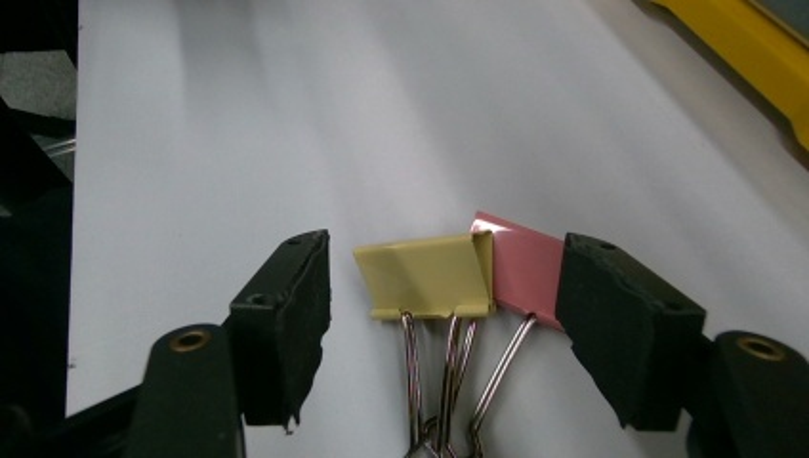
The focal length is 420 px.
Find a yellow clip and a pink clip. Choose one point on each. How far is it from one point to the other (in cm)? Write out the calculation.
Yellow clip: at (428, 273), depth ~ 12.9 cm
Pink clip: at (529, 250), depth ~ 13.3 cm
Gap across the image ~ 3.3 cm
Depth gap = 13.3 - 12.9 = 0.4 cm
Distance = sqrt(gap across the image**2 + depth gap**2) = sqrt(3.3**2 + 0.4**2) = 3.3 cm
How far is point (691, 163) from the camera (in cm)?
16.2
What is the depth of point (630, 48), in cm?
19.2
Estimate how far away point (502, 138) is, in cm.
17.7
